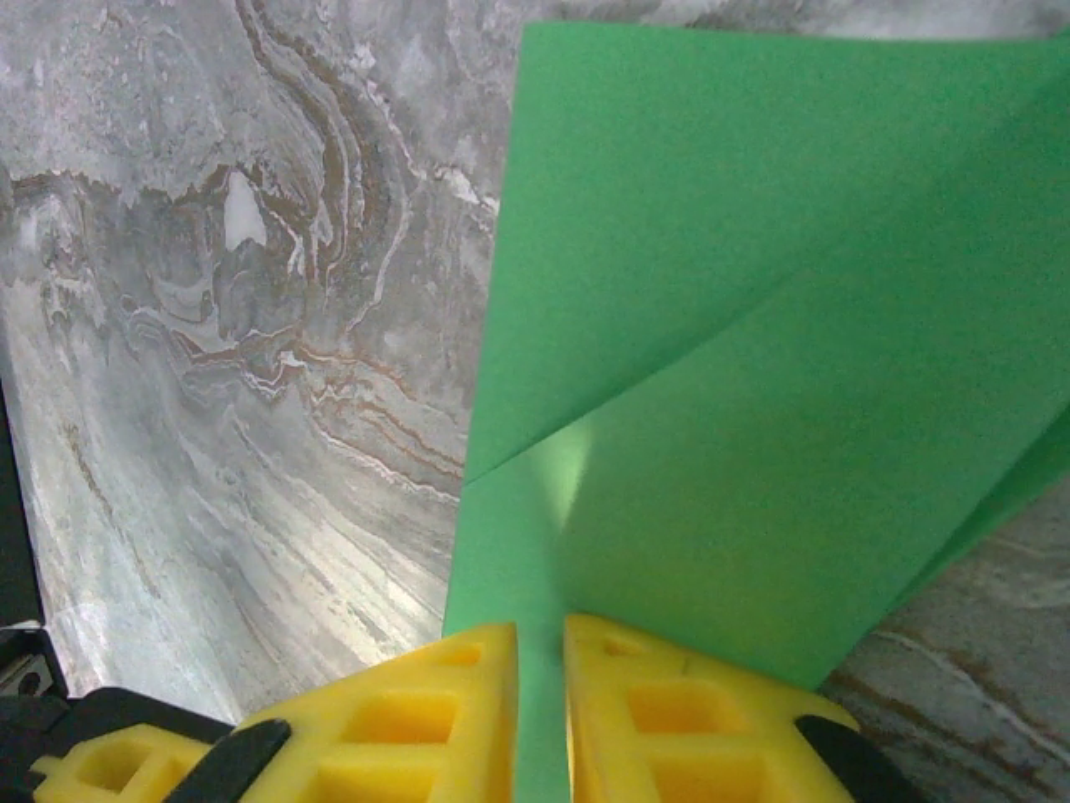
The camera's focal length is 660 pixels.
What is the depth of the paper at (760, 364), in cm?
7.0
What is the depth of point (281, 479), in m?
0.156
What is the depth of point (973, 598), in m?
0.060
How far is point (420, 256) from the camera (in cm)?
10.8
